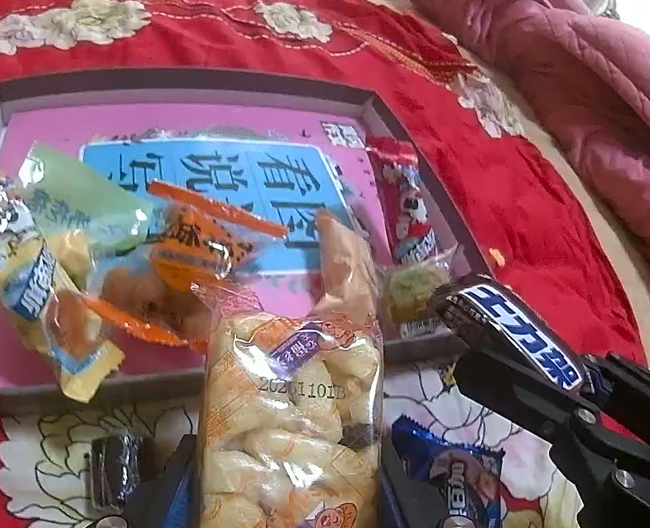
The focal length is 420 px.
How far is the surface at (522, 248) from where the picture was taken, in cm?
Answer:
About 36 cm
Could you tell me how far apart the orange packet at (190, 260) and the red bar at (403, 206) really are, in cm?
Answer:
About 13 cm
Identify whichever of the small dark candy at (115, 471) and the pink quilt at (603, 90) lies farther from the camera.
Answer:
The pink quilt
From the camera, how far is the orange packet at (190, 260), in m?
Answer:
About 0.16 m
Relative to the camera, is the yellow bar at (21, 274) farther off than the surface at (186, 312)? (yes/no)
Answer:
No
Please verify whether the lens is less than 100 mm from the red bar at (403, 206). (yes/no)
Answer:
No
